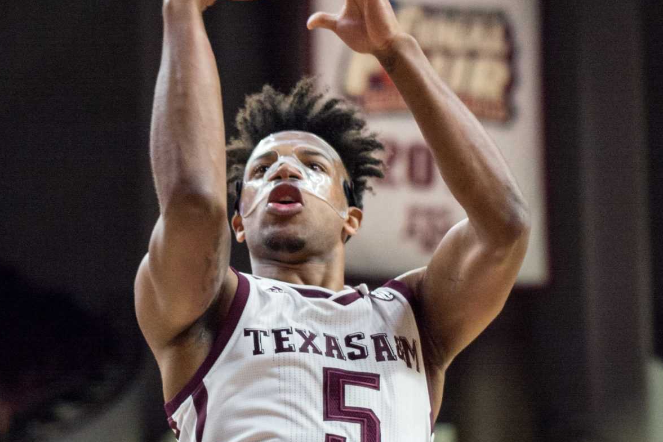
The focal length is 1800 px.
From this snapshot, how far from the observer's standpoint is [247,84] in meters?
17.0

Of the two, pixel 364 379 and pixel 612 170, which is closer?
pixel 364 379

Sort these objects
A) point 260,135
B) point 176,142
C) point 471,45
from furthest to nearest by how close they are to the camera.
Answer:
point 471,45 > point 260,135 > point 176,142

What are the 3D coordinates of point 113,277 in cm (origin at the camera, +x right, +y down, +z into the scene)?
(-238, 62, 1969)

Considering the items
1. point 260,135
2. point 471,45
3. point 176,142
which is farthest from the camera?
point 471,45

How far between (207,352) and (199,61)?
1.78 feet

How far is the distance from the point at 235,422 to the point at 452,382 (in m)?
15.3

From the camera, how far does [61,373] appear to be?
18.0 meters

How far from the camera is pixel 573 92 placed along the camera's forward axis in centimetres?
1926

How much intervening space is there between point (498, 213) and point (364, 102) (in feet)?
43.3

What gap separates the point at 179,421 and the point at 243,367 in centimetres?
20

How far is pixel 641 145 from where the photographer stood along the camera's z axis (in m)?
19.3

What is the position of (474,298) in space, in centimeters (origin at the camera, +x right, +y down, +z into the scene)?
(28, 15, 356)

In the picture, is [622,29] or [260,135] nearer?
[260,135]

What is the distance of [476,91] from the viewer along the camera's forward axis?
697 inches

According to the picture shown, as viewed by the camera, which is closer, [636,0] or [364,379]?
[364,379]

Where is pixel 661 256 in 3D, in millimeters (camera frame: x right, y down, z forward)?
(3793, 409, 20758)

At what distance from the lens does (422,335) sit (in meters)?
3.62

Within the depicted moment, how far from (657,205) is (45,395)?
762 cm

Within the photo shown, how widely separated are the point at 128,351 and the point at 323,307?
15.2m

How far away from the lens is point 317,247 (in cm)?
361

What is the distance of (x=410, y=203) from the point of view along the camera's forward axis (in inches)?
657

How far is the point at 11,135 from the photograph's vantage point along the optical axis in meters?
20.5
